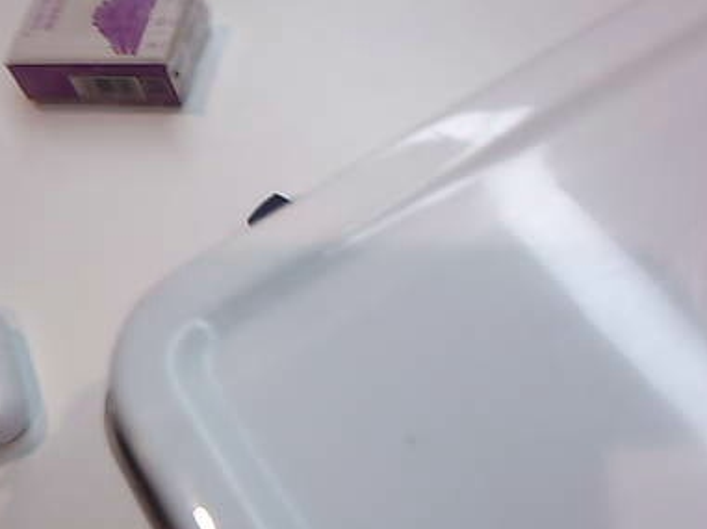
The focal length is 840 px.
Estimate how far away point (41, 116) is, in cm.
37.8
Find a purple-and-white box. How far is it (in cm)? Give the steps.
Position in the image: (106, 38)
Opposite edges: (13, 41), (205, 41)
Size in the image = 205 − 13 = 192 px
Real size ≈ 8.2 cm
Depth = focal length × real size / size in the image = 840 × 8.2 / 192 = 35.9 cm
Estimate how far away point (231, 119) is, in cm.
35.5
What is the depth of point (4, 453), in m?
0.293
